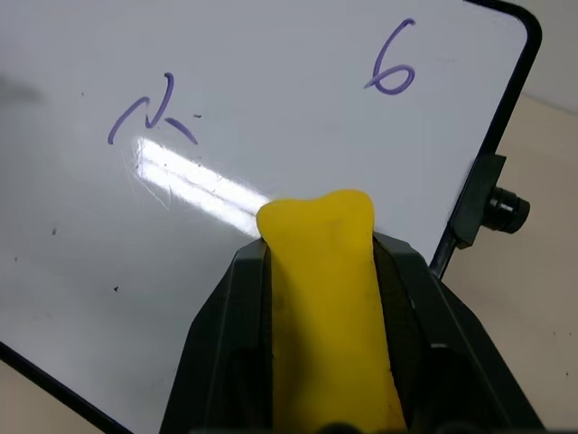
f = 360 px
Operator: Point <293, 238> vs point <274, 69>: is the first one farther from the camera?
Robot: No.
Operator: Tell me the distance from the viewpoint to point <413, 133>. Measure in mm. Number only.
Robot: 126
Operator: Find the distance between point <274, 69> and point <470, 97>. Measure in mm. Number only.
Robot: 73
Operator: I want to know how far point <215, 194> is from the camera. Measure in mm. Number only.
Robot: 127
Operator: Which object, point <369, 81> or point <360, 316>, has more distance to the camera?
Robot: point <369, 81>
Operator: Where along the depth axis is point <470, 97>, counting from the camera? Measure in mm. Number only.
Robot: 126
